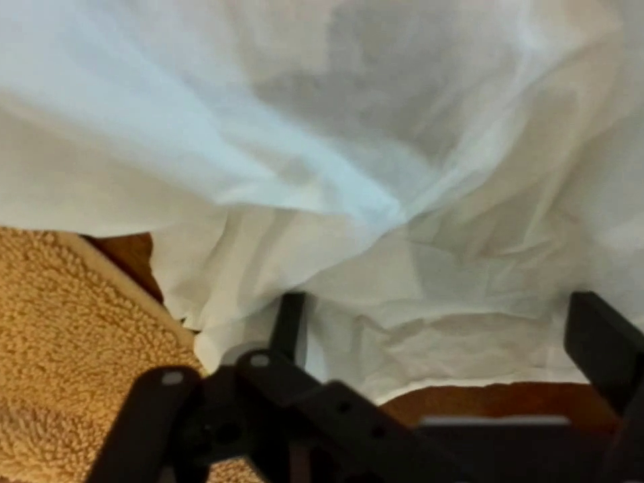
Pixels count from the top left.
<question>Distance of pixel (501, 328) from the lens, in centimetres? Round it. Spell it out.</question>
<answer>Fifteen centimetres.</answer>
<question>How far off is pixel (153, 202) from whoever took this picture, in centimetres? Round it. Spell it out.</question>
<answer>Thirteen centimetres.</answer>
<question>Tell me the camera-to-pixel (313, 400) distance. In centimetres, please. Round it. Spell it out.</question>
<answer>Nine centimetres.</answer>
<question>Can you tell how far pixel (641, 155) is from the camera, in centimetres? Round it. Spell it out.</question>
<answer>Thirteen centimetres.</answer>
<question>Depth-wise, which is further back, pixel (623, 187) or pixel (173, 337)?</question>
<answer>Pixel (173, 337).</answer>
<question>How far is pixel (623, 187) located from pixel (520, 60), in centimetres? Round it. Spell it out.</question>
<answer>Five centimetres.</answer>
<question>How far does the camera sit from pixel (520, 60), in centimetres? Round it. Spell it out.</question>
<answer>Twelve centimetres.</answer>
